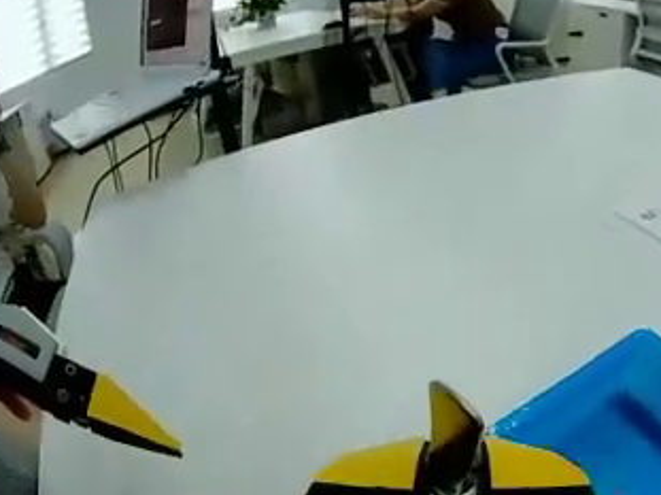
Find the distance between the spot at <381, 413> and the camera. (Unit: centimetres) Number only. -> 26.7
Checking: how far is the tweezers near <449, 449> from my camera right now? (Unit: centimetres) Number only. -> 9.8
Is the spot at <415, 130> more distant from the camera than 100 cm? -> No
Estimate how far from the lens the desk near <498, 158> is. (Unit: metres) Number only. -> 0.514
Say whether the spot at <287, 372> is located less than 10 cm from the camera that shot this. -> No
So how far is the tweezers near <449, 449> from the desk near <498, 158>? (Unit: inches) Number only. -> 18.9
